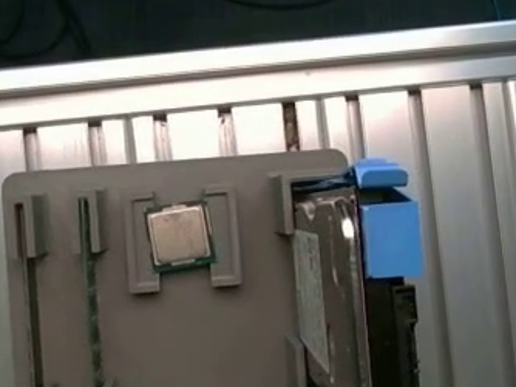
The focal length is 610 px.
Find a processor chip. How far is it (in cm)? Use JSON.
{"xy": [181, 242], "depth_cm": 35.3}
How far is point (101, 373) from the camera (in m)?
0.35
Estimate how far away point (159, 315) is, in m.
0.36
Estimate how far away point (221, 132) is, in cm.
37.8
